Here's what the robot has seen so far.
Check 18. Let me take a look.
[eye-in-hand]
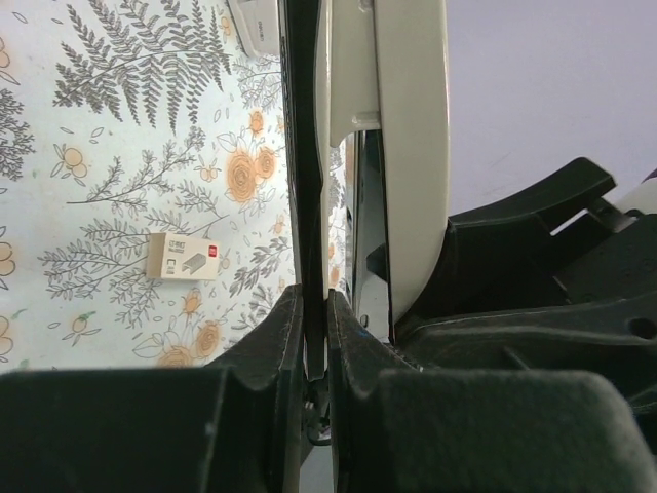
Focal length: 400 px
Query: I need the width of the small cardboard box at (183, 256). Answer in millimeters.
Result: 31
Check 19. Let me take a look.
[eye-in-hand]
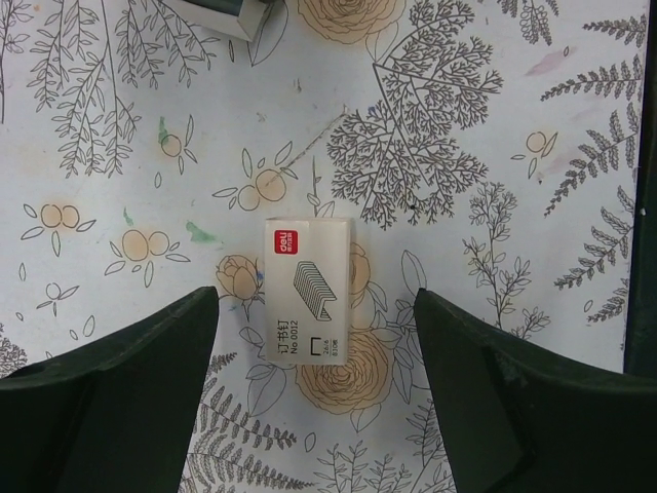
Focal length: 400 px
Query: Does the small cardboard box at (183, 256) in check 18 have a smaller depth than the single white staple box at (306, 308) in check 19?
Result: no
